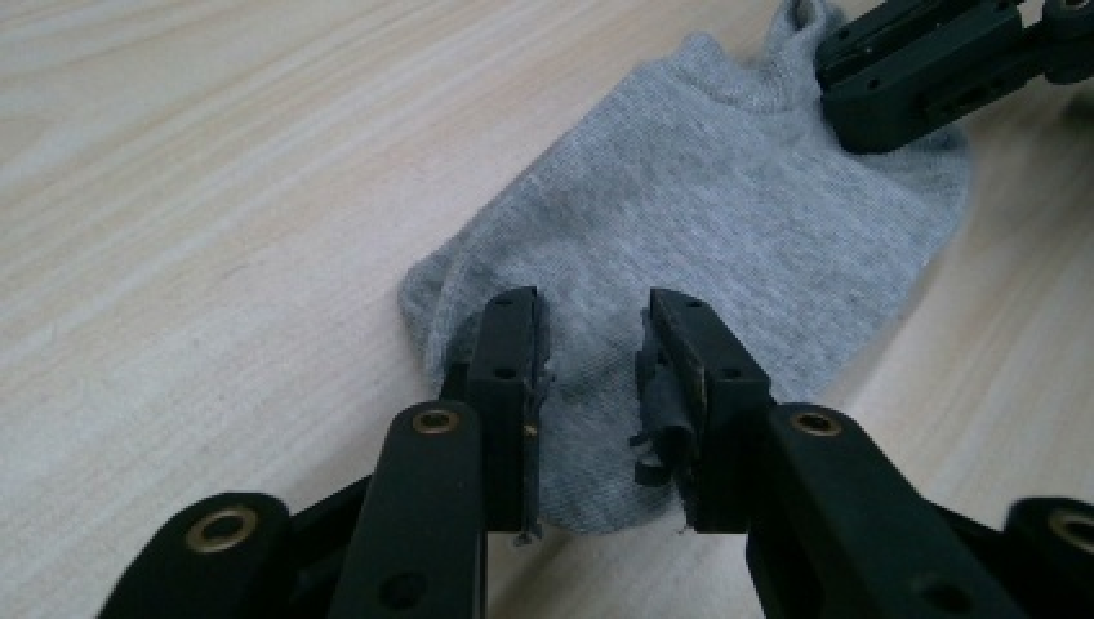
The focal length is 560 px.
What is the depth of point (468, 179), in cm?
13.8
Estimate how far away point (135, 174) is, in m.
0.124
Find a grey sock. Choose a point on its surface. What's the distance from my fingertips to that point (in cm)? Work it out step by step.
Where the fingertips would meet: at (594, 347), depth ≈ 11.4 cm
Grey sock: at (700, 194), depth ≈ 13.3 cm
Forward = object depth - fingertip depth = 13.3 - 11.4 = 1.9 cm
Right of the fingertips ≈ 2.7 cm
Down from the fingertips ≈ -3.5 cm
Straight-line distance = √(forward² + right² + down²) = √(1.9² + 2.7² + (-3.5)²) = 4.8 cm
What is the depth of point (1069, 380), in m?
0.142
